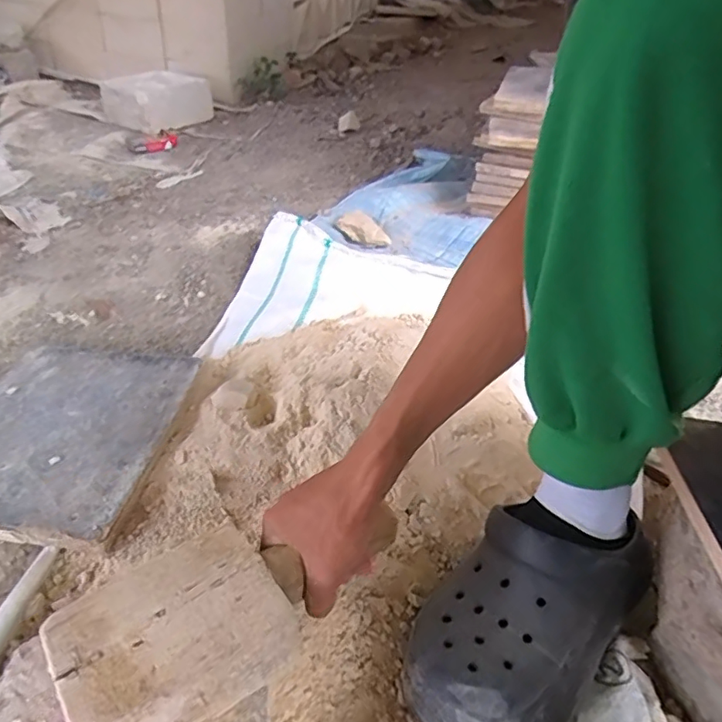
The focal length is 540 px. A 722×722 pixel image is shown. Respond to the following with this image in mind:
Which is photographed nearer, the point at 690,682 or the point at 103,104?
the point at 690,682

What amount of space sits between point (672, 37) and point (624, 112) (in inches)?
1.21

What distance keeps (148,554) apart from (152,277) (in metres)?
0.477

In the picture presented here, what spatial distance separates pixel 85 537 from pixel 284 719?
0.720ft

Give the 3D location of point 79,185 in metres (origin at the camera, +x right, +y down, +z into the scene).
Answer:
(-0.548, -0.342, 0.991)

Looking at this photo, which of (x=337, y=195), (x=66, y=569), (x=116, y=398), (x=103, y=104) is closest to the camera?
(x=66, y=569)

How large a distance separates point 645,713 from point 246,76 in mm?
1586

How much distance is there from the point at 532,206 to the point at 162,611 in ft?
1.130

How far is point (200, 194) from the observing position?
3.347 ft

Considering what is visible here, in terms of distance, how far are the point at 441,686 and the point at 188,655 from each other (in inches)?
6.52

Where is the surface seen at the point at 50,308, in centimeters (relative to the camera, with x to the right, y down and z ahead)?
(-44.2, -7.5, 73.5)

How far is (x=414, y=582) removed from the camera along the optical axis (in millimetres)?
490

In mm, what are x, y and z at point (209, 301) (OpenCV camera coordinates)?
(-224, -88, 773)

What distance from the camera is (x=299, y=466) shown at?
542 millimetres

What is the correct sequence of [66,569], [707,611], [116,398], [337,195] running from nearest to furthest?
[707,611], [66,569], [116,398], [337,195]

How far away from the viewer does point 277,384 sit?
2.144 feet

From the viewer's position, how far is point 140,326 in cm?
74.0

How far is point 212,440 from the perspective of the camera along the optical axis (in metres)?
0.561

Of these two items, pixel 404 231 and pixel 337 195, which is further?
pixel 337 195

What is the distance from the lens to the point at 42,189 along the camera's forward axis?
95.7 centimetres

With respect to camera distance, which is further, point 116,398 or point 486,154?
point 486,154

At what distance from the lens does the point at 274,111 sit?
142.1 cm

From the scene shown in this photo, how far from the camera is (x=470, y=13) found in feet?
7.740
